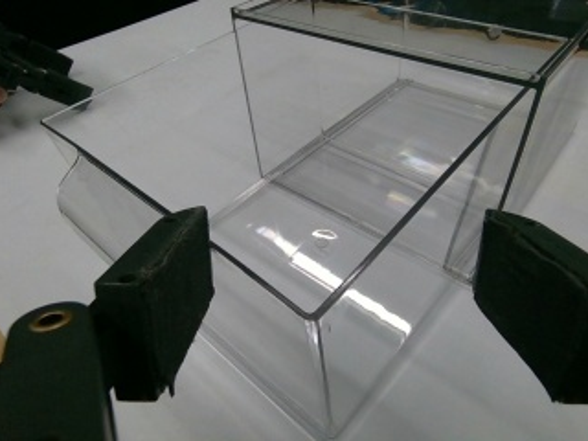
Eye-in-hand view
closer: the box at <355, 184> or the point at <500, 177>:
The point at <500, 177>.
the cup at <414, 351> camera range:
Can't see any cup.
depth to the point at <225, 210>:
266 millimetres.
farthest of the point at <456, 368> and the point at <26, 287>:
The point at <26, 287>.
